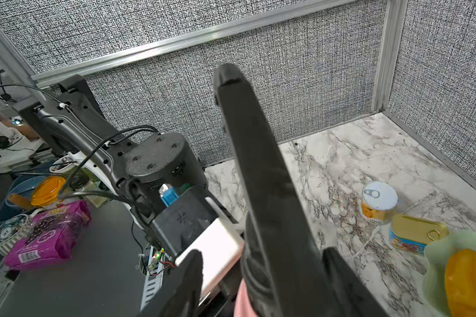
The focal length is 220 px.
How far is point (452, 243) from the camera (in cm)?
41.6
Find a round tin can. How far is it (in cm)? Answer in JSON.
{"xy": [378, 202], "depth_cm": 50.3}
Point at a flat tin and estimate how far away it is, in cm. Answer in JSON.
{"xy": [417, 230], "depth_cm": 45.5}
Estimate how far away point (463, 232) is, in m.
0.426
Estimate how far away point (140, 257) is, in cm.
56.7
